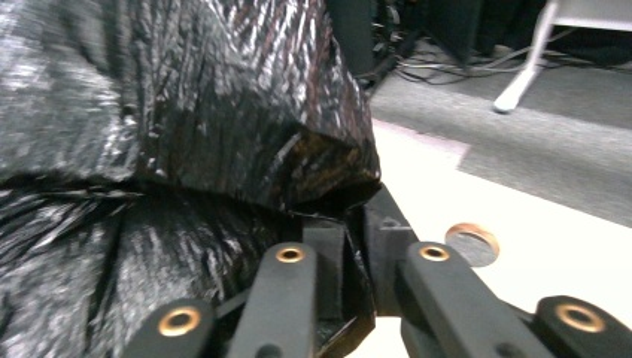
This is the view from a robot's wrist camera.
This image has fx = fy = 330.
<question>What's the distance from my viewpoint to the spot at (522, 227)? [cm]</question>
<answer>29.9 centimeters</answer>
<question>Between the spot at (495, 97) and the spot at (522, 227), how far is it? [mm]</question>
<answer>1435 millimeters</answer>
